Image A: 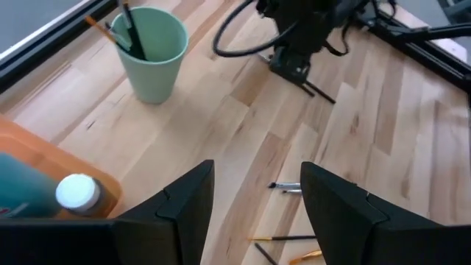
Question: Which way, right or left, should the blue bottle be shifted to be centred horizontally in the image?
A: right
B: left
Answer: A

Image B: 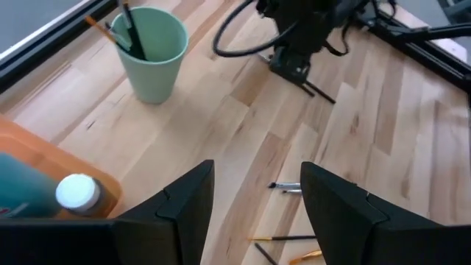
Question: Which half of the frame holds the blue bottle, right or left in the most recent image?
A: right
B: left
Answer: B

